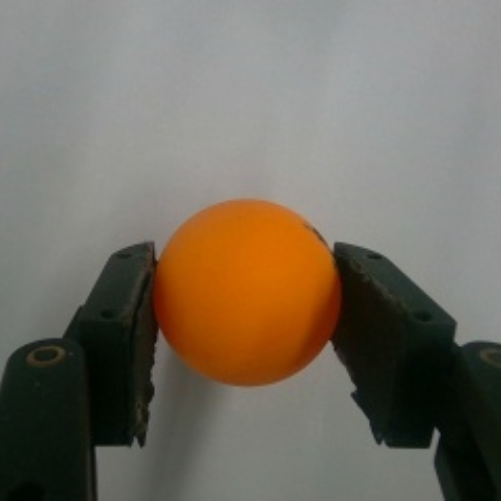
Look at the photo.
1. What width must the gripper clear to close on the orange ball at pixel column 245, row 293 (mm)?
34mm
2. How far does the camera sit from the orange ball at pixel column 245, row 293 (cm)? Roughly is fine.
7cm
